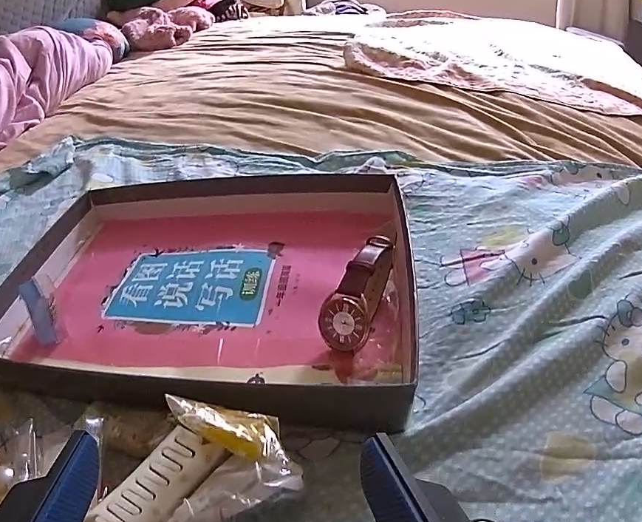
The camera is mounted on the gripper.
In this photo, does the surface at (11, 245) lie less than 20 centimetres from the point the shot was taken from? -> No
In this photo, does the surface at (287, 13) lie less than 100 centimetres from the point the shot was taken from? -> No
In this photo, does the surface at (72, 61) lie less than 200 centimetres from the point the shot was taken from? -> Yes
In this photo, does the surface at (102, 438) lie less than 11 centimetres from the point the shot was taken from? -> No
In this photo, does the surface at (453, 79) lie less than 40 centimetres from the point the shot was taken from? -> No
